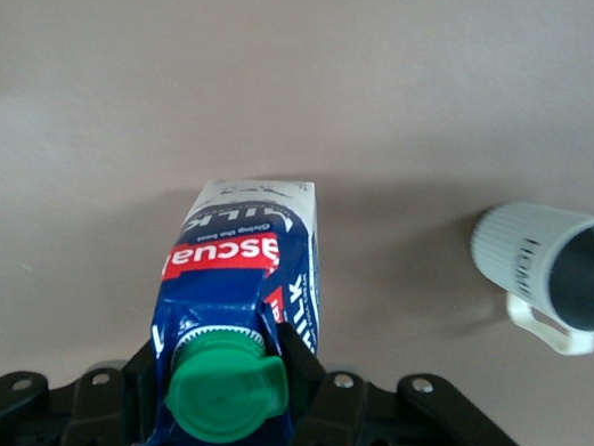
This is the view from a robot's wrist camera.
(1) If the cup were picked up and set down right beside the green cap located at column 226, row 387, would it have moved mostly away from the camera or toward the camera?
Solution: toward the camera
(2) A puck slides from the cup horizontally toward the left border of the image. Will it go over the image's central vertical line?
Solution: yes
(3) A curtain drawn across the picture starting from the left side would cover which first, the cup or the green cap located at column 226, row 387?
Solution: the green cap
(4) With focus locked on the cup, does the green cap located at column 226, row 387 sit in front of the focus or behind the focus?
Solution: in front of the focus
